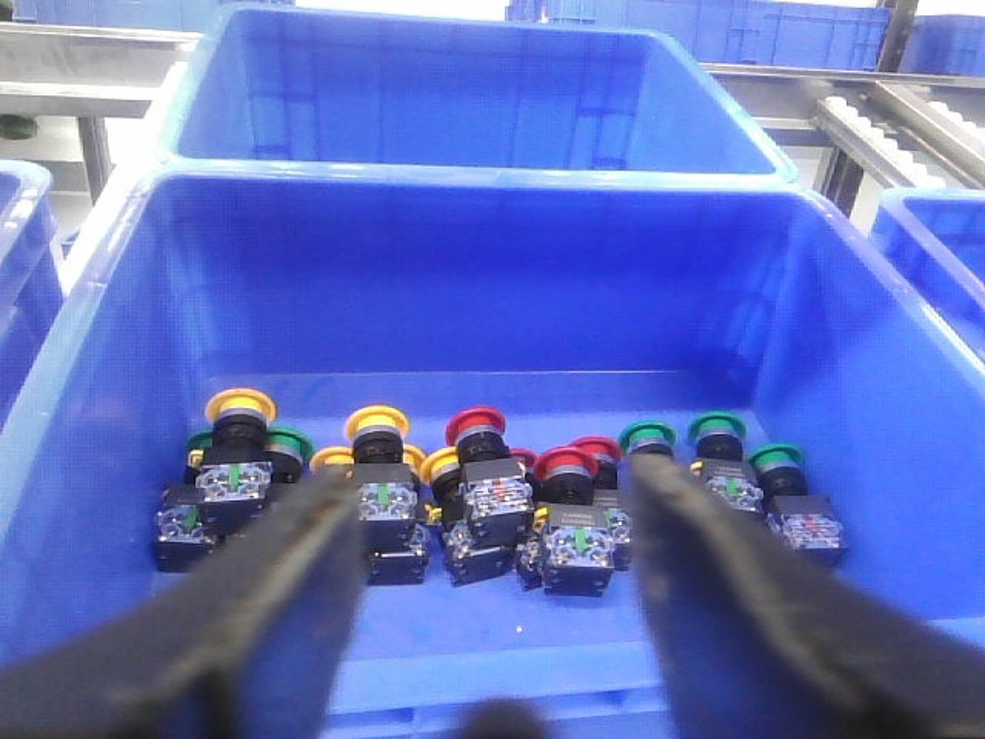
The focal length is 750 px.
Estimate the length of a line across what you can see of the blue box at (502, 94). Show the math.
Real size: about 43.0 cm
Edges: (183, 81), (738, 105)
Size in pixels = sqrt((738 - 183)^2 + (105 - 81)^2) = 556 px
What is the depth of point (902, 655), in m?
0.067
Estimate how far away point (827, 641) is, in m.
0.070
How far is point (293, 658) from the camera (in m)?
0.087
